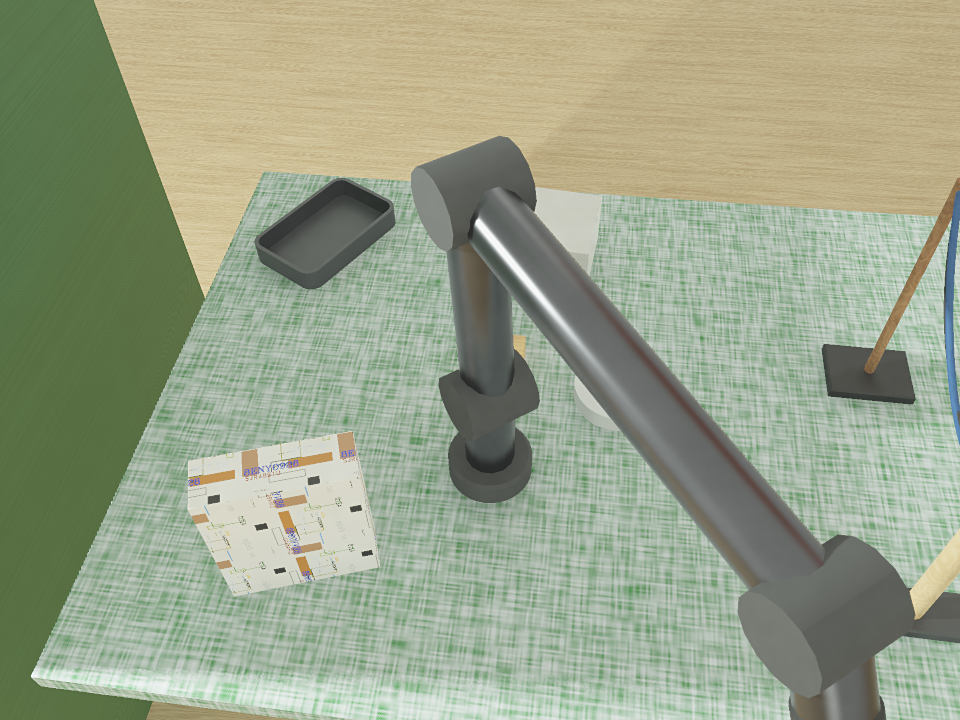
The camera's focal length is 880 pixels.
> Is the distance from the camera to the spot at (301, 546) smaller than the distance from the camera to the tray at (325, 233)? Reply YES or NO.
YES
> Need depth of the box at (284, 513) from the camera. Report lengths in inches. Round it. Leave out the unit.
33
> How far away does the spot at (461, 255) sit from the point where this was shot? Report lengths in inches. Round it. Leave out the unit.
30
